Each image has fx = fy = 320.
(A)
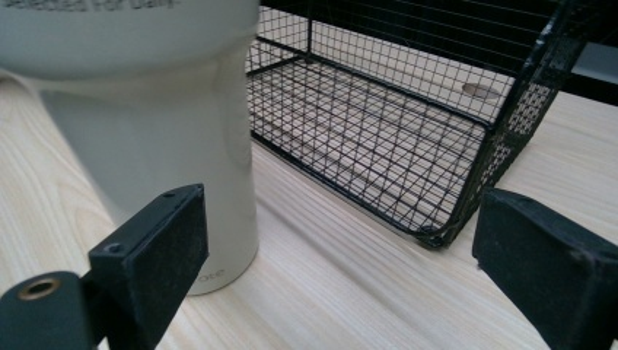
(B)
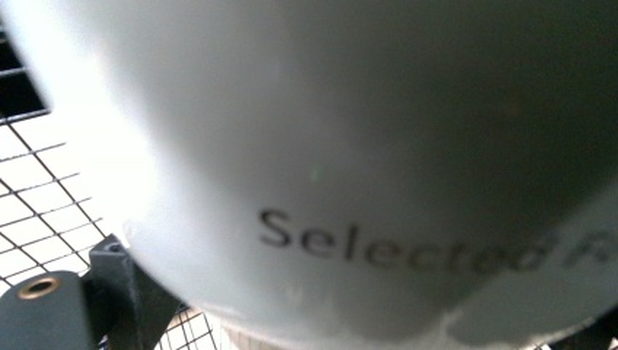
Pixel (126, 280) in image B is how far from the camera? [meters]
Around 0.069 m.

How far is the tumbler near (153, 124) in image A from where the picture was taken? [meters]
Around 0.116 m.

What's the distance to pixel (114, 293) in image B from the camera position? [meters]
Around 0.071 m.

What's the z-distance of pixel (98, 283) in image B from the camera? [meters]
Around 0.070 m.

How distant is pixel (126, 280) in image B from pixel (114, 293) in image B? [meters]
Around 0.005 m.

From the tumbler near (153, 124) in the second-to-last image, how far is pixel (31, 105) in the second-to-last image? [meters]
Around 0.355 m.

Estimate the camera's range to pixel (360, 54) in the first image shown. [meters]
Around 0.522 m.

